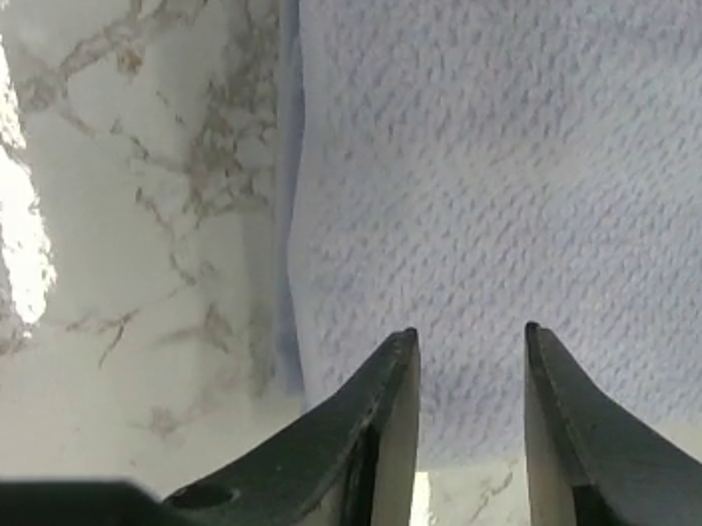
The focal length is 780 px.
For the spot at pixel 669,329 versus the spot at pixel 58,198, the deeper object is the spot at pixel 669,329.
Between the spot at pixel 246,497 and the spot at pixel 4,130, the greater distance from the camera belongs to the spot at pixel 4,130.
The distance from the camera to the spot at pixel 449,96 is 16.7 cm.
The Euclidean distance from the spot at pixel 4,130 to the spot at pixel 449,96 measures 9.3 cm.
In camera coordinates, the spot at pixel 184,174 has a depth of 18.6 cm.
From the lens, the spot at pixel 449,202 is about 18.0 cm away.
